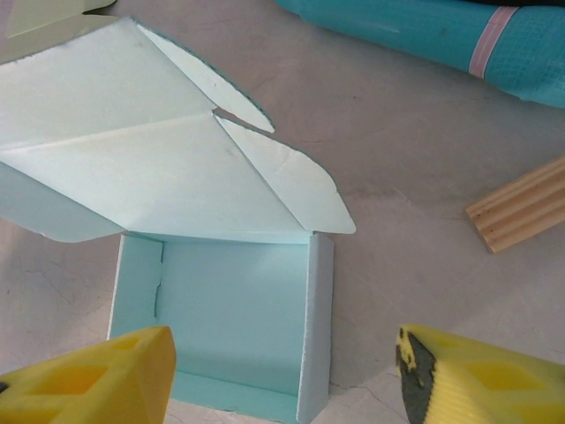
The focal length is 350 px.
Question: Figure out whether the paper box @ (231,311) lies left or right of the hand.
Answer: left

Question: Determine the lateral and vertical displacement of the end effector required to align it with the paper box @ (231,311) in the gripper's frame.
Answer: 0.036 m to the left, then 0.104 m down

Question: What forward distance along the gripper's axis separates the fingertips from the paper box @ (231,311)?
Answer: approx. 0.128 m

